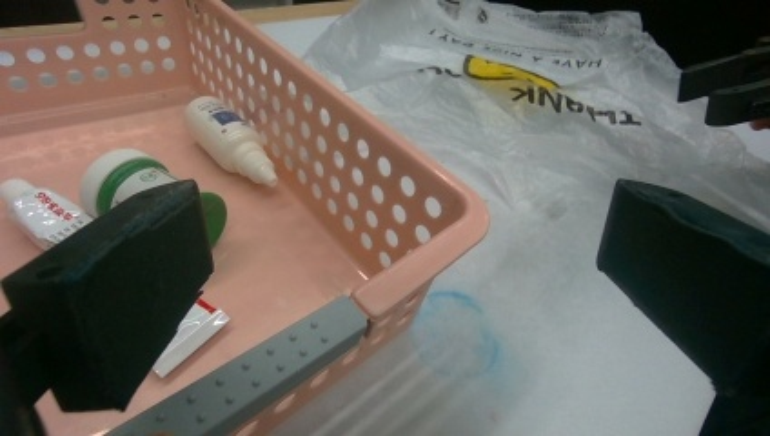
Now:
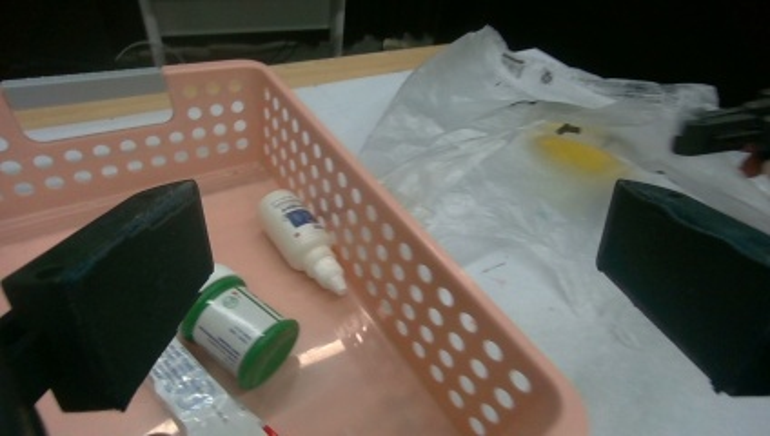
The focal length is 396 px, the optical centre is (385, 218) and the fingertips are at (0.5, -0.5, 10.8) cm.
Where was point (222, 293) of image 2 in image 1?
[139, 171]
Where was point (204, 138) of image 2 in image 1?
[125, 54]
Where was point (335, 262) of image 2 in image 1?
[264, 156]
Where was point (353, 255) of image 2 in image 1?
[283, 148]
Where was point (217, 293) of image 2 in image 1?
[133, 170]
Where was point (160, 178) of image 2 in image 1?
[79, 97]
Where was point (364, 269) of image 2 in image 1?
[294, 159]
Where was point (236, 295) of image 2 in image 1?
[155, 172]
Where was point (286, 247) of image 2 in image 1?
[214, 147]
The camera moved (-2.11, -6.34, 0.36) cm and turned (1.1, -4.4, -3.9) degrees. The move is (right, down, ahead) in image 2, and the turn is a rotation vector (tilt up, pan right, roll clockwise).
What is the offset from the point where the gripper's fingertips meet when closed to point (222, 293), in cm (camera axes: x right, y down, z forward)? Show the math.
Match in image 1: (139, 171)
Lens distortion: small
With the camera's turn undone = (139, 171) rotated by (-1.1, 4.4, 3.9) degrees = (183, 166)
Shift in y = 166 - 293 = -127 px
Pixels from centre = 166 - 218 = -52 px
Depth = (focal length × move down - pixels from centre × move ahead) / shift = (396 × (-6.34) - (-52) × 0.36) / (-127) = (-2510.64 - (-18.72)) / (-127) = -2491.92 / (-127) = 19.6 cm
Right of the camera = (x - centre x) × depth / focal length = (222 - 385) × 19.6 / 396 = -8.1 cm
Down from the camera = (y - centre y) × depth / focal length = (293 - 218) × 19.6 / 396 = 3.7 cm
Offset = (right, down, depth) - fingertips = (-8.1, 3.7, 19.6) - (0.5, -0.5, 10.8) = (-8.6, 4.2, 8.8) cm
Between the fingers? no
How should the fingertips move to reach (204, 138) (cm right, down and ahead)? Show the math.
Match in image 1: (125, 54)
Lens distortion: small
With the camera's turn undone = (125, 54) rotated by (-1.1, 4.4, 3.9) degrees = (179, 54)
Shift in y = 54 - 138 = -84 px
Pixels from centre = 54 - 218 = -164 px
Depth = (focal length × move down - pixels from centre × move ahead) / shift = (396 × (-6.34) - (-164) × 0.36) / (-84) = (-2510.64 - (-59.04)) / (-84) = -2451.6 / (-84) = 29.2 cm
Right of the camera ≈ -13.5 cm
Down from the camera ≈ -5.9 cm
Offset = (right, down, depth) - fingertips = (-13.5, -5.9, 29.2) - (0.5, -0.5, 10.8) = (-14.0, -5.4, 18.4) cm
Between the fingers? no
